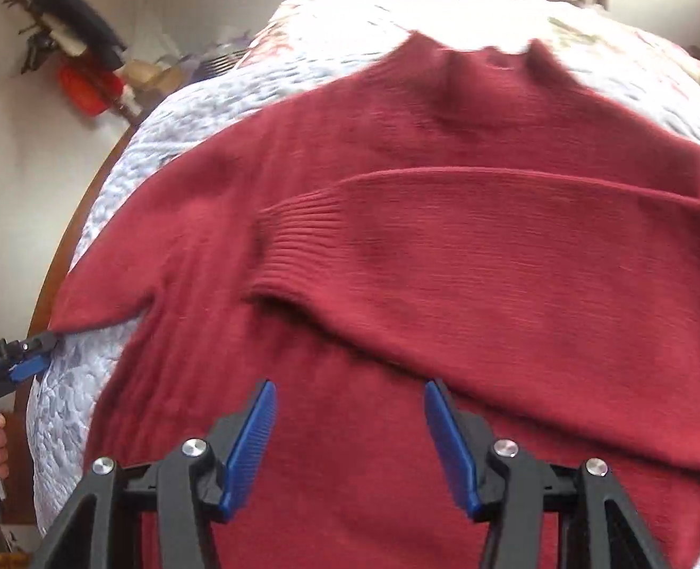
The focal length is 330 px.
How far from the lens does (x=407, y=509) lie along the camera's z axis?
143 millimetres

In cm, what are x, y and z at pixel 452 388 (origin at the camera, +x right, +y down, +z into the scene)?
(5.4, 5.4, 16.0)

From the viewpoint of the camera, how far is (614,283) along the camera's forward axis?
5.58 inches

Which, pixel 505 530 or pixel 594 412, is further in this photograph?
pixel 594 412

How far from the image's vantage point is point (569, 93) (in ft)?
0.489

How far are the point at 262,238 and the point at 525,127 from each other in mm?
198

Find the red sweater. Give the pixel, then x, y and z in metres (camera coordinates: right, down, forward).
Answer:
(349, 254), at (0.000, -0.019, 0.206)

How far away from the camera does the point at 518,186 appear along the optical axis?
176mm

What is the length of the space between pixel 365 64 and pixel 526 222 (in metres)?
0.204

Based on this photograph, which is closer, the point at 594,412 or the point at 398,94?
the point at 594,412

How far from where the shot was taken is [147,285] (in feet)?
0.846

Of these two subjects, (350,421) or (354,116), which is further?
(354,116)

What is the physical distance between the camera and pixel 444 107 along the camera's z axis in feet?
0.629

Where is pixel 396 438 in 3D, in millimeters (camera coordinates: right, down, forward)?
(25, 82, 159)

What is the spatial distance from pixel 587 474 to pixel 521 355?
0.338ft

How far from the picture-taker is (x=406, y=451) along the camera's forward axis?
0.509 ft

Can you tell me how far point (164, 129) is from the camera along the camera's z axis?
1.122ft

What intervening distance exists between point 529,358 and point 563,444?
52 mm
